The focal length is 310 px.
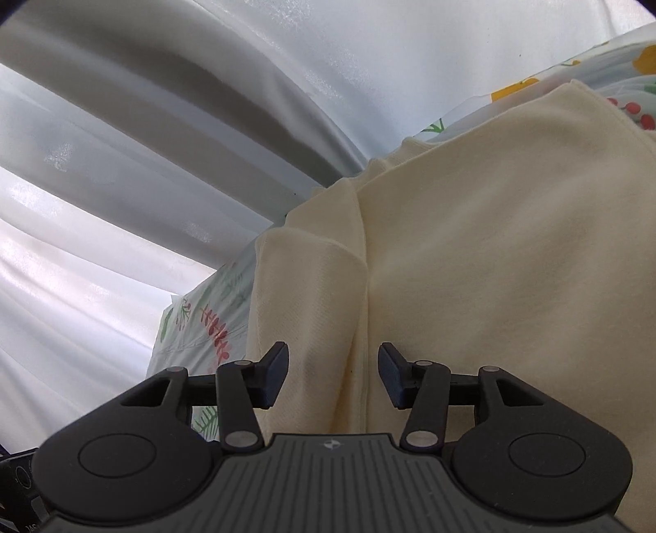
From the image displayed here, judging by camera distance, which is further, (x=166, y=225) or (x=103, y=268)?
(x=103, y=268)

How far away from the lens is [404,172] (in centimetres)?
23.0

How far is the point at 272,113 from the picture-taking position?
283 mm

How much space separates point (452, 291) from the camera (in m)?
0.166

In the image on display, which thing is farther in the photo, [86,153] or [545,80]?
[86,153]

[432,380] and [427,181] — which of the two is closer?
[432,380]

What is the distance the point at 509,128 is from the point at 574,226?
9.4cm

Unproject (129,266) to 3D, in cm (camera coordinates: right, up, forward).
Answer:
(-41.3, 2.6, 52.4)

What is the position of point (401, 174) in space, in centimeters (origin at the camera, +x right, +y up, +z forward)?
(5.5, 8.4, 23.2)

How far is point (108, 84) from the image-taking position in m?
0.202

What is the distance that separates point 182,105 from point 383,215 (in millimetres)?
236

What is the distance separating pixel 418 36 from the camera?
203 mm

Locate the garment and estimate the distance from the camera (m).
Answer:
(492,246), 0.158 m

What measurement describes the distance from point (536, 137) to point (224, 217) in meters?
0.396

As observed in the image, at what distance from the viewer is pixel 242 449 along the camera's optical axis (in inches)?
2.10

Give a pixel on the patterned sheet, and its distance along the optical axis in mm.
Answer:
(213, 324), 407 mm

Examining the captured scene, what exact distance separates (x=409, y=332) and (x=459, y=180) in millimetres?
112

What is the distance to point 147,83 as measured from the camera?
22.1 centimetres

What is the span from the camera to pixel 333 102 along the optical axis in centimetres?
27.1
